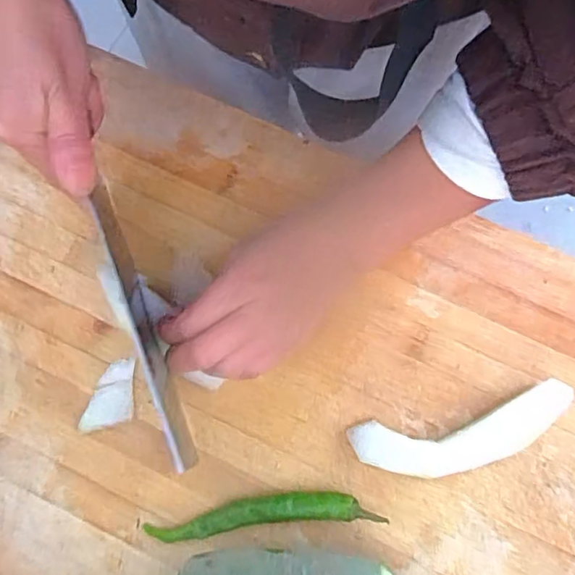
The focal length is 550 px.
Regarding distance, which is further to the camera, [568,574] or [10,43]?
[568,574]

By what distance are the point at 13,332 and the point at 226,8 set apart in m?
0.23

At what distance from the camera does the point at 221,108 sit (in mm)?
387

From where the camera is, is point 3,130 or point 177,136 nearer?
point 3,130

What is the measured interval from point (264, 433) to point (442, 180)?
0.18 meters

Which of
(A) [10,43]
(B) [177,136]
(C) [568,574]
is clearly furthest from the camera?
(B) [177,136]

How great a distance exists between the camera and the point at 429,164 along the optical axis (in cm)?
27.8

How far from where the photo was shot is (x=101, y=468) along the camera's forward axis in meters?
0.33

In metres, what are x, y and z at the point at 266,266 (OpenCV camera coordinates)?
(-0.011, -0.011, 0.294)

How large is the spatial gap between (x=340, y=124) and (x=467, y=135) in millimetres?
68

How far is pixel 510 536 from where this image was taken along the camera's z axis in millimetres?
325

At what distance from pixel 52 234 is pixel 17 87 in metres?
0.12

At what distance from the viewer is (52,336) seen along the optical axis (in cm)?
34.9

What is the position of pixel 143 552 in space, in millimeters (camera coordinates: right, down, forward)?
(-85, 156, 322)

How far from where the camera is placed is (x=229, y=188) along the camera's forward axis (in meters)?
0.37

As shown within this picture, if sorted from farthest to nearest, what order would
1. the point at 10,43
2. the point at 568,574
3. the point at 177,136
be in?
the point at 177,136
the point at 568,574
the point at 10,43

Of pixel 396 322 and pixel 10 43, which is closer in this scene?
pixel 10 43

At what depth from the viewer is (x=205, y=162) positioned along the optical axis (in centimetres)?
37.4

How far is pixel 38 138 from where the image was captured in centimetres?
27.0

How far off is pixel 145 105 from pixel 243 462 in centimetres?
25.0

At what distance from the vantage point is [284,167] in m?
0.37

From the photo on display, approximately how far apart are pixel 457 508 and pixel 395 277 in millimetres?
145

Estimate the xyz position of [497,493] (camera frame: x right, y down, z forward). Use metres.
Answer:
(0.126, 0.124, 0.330)
